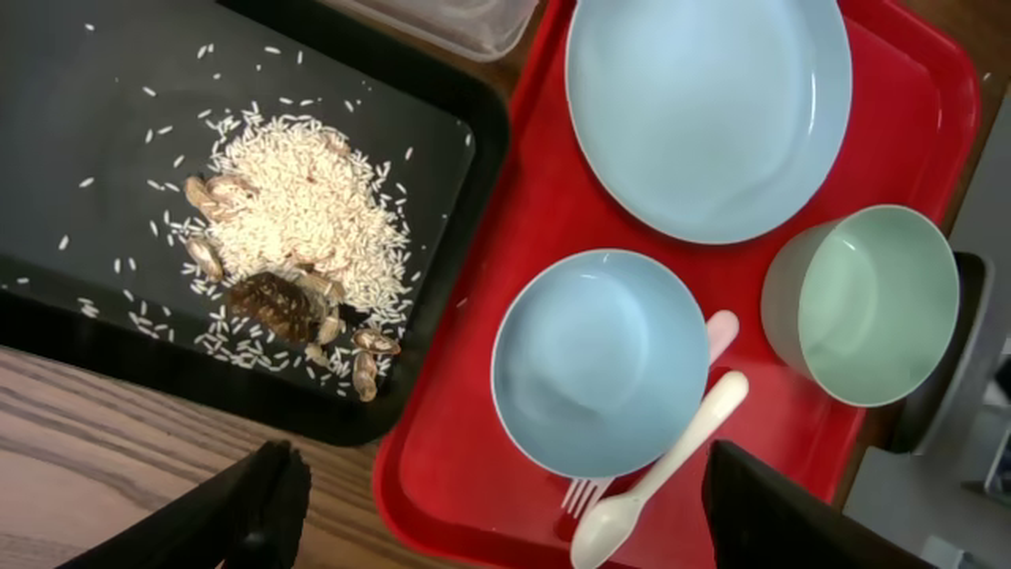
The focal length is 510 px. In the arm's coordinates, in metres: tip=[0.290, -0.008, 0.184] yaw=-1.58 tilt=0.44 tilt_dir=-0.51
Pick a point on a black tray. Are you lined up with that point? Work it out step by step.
Black tray: pixel (95, 95)
Where the gripper would land: (431, 332)
Offset right in the picture: about -0.155 m
Offset up in the picture: about 0.113 m
Picture right, in the arm's axes = (cos(yaw), sin(yaw)) = (cos(-1.58), sin(-1.58)) = (-0.009, -1.000)
Picture up, in the arm's axes = (-sin(yaw), cos(yaw)) = (1.000, -0.009)
Move = offset right * picture right + offset up * picture up = -0.155 * (-0.009, -1.000) + 0.113 * (1.000, -0.009) = (0.114, 0.154) m
Goal = tip + move = (0.290, -0.008) + (0.114, 0.154) = (0.404, 0.146) m
Distance to move = sqrt(0.114^2 + 0.154^2) = 0.192 m
Lined up (within 0.02 m)? 0.192 >= 0.02, so no
